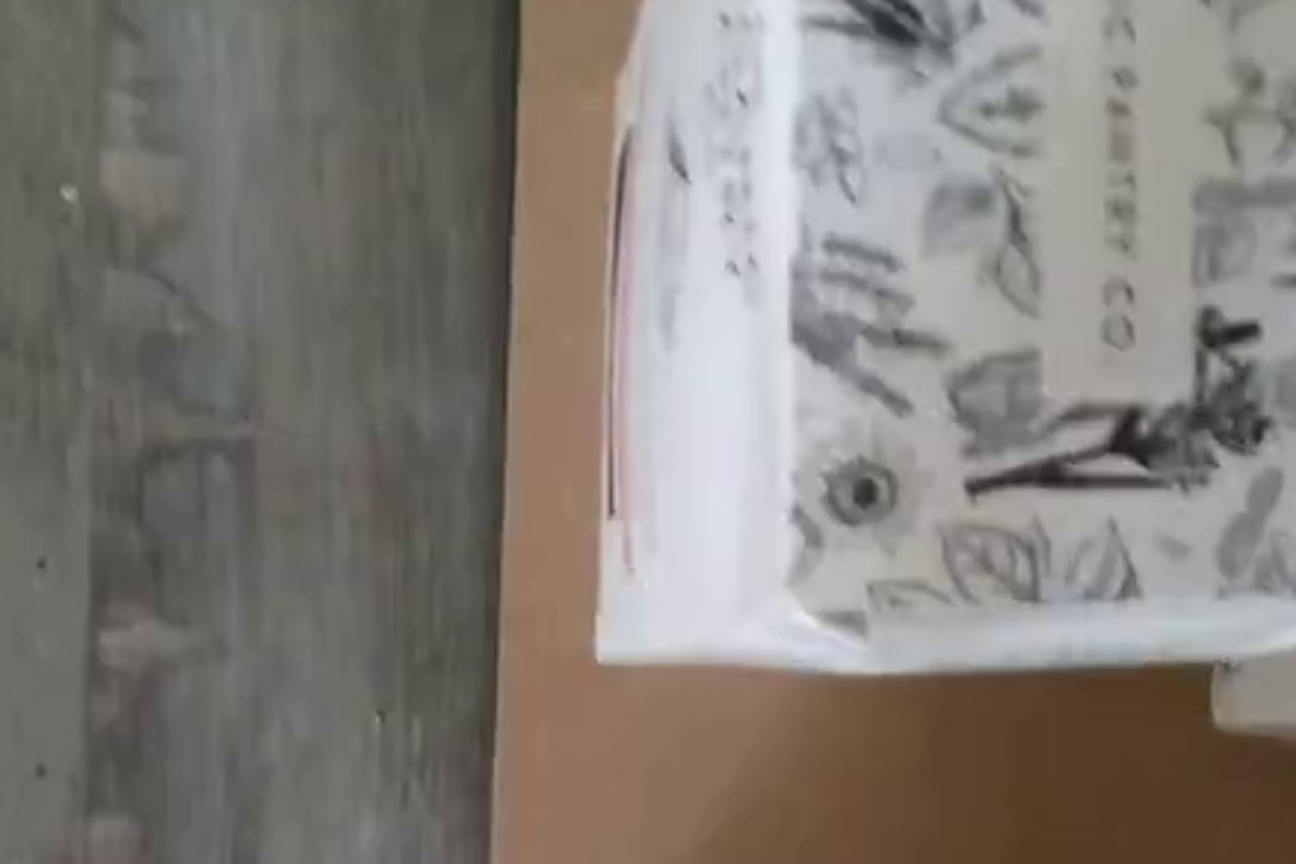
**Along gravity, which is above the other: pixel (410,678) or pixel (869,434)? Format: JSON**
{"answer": "pixel (869,434)"}

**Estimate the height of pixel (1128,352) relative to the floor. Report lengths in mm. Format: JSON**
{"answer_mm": 260}

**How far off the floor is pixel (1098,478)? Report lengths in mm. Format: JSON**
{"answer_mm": 260}

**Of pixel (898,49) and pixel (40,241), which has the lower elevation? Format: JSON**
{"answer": "pixel (40,241)"}

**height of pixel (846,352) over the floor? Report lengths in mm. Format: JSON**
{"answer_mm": 255}

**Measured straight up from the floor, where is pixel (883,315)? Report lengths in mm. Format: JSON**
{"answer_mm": 256}

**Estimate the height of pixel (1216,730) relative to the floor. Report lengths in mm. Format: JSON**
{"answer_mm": 82}

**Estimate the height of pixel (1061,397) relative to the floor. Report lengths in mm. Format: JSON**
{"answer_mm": 259}

